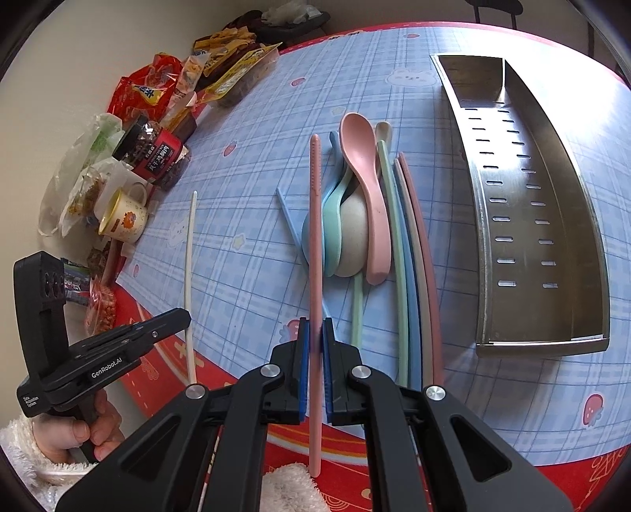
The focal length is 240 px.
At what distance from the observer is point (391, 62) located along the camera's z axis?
0.243 metres

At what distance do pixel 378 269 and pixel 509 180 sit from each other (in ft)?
0.442

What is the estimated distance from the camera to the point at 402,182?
176 millimetres

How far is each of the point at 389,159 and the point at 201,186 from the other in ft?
0.881

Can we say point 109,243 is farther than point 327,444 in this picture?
Yes

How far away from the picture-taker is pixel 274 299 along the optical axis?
0.657ft

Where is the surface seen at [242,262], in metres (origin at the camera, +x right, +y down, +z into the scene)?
(-0.070, 0.000, 0.231)

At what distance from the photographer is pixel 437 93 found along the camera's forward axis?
0.633 feet

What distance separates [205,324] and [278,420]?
0.195 metres

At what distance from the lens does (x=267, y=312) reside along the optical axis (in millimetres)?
199

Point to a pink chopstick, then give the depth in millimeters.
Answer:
(314,236), 125 millimeters

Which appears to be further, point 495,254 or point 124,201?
point 124,201

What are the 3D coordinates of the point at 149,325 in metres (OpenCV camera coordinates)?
(-0.130, 0.050, 0.155)

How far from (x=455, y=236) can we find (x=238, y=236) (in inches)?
8.00

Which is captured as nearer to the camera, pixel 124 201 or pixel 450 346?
pixel 450 346

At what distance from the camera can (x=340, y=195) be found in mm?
177

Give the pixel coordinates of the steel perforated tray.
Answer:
(568,204)

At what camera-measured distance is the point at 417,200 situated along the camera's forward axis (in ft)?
0.548

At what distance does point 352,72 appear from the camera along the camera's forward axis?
267 mm
